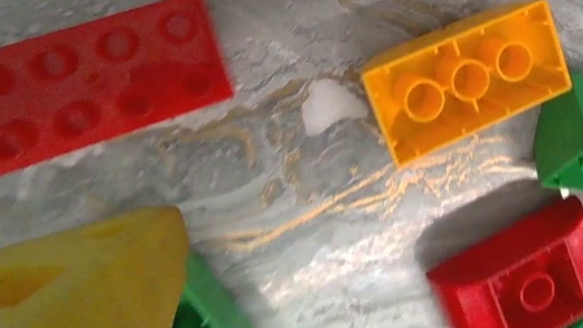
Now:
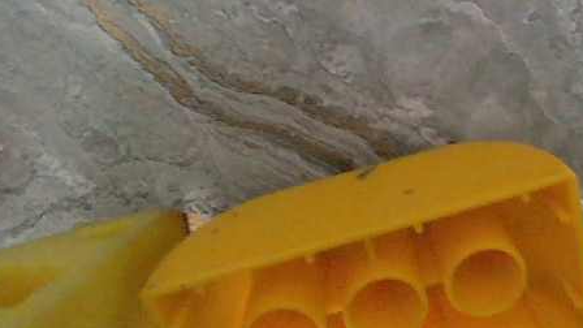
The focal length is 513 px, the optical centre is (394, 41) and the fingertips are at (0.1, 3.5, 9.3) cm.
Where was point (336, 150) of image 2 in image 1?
[422, 25]
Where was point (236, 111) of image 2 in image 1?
[370, 7]
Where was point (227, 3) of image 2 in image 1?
out of view
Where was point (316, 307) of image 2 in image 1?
[438, 82]
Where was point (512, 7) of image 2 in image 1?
out of view
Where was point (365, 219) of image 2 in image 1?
[453, 32]
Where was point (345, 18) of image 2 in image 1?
out of view
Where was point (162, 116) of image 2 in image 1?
[333, 14]
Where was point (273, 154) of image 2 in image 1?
[391, 30]
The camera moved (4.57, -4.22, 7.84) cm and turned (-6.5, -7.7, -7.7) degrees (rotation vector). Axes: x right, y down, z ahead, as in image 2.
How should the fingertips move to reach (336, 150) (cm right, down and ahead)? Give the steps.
Match in image 1: (422, 25)
Lens distortion: small
Without the rotation = (422, 25) rotated by (6.5, 7.7, 7.7) degrees = (499, -26)
Shift in y = -26 − 150 = -176 px
Pixels from centre = -26 − 41 = -67 px
Depth = (focal length × move down − pixels from centre × move ahead) ÷ shift = (513 × (-4.22) − (-67) × 7.84) ÷ (-176) = (-2164.86 − (-525.28)) ÷ (-176) = -1639.58 ÷ (-176) = 9.3 cm
Right of the camera = (x − centre x) × depth ÷ focal length = (336 − 394) × 9.3 ÷ 513 = -1.1 cm
Down from the camera = (y − centre y) × depth ÷ focal length = (150 − 41) × 9.3 ÷ 513 = 2.0 cm
From the fingertips = (right, down, depth) − fingertips = (-1.1, 2.0, 9.3) − (0.1, 3.5, 9.3) = (-1.2, -1.5, 0.0) cm
Between the fingers? maybe
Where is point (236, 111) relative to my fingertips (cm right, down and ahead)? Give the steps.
Match in image 1: (370, 7)
Lens distortion: small
Without the rotation = (370, 7) rotated by (6.5, 7.7, 7.7) degrees = (448, -51)
Shift in x = 448 − 236 = 212 px
Pixels from centre = 448 − 394 = 54 px
Depth = (focal length × move right − pixels from centre × move ahead) ÷ shift = (513 × 4.57 − 54 × 7.84) ÷ 212 = (2344.41 − 423.36) ÷ 212 = 1921.05 ÷ 212 = 9.1 cm
Right of the camera = (x − centre x) × depth ÷ focal length = (236 − 394) × 9.1 ÷ 513 = -2.8 cm
Down from the camera = (y − centre y) × depth ÷ focal length = (111 − 41) × 9.1 ÷ 513 = 1.2 cm
From the fingertips = (right, down, depth) − fingertips = (-2.8, 1.2, 9.1) − (0.1, 3.5, 9.3) = (-2.9, -2.3, -0.2) cm
Between the fingers? no
